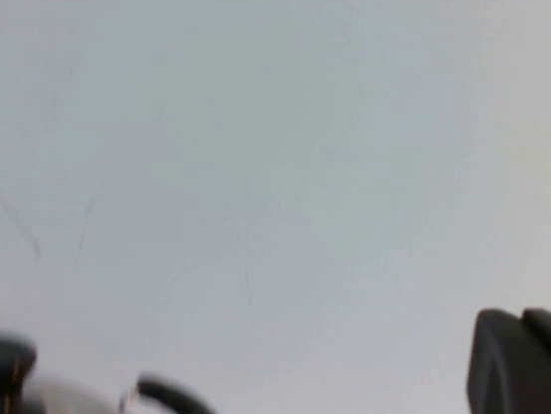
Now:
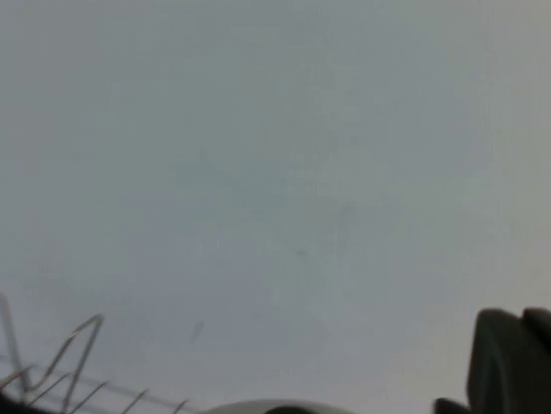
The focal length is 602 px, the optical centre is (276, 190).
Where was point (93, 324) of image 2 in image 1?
out of view
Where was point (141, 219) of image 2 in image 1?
out of view
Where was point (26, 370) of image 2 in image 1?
out of view
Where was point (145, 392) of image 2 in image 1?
out of view
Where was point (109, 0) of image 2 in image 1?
out of view
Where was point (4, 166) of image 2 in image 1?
out of view
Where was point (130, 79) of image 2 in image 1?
out of view
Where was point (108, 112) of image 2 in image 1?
out of view
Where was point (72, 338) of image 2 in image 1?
out of view
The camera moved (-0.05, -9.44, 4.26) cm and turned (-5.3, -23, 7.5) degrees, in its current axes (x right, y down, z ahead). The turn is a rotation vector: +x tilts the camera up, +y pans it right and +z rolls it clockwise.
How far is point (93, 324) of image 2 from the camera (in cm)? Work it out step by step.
Same point in image 1: out of view, so can't triangulate
Depth by eye ≈ 63.4 cm
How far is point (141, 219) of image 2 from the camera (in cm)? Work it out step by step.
Same point in image 1: out of view, so can't triangulate
Depth by eye ≈ 57.9 cm
